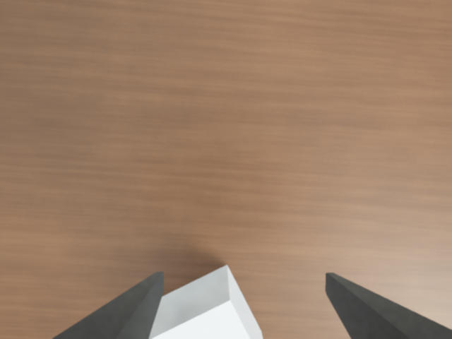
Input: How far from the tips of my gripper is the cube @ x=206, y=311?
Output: My estimate: 0.7 in.
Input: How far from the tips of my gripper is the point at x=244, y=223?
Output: My estimate: 1.4 in.
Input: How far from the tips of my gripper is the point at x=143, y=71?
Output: My estimate: 4.1 in.
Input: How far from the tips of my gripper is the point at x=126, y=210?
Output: My estimate: 2.7 in.
